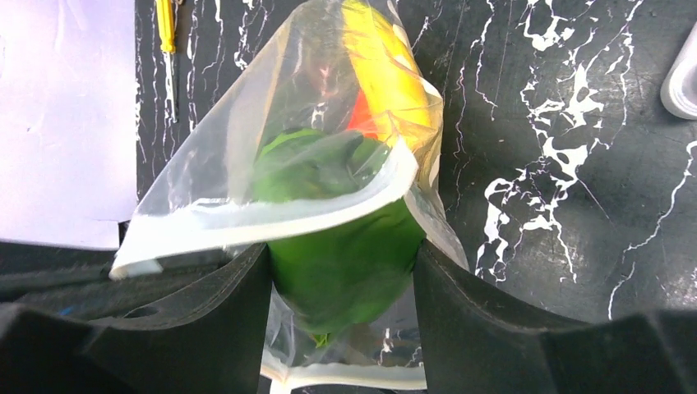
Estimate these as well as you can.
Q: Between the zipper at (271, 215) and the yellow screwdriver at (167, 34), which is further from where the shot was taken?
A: The yellow screwdriver.
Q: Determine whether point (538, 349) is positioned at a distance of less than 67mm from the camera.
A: Yes.
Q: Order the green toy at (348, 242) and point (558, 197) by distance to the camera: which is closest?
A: The green toy at (348, 242).
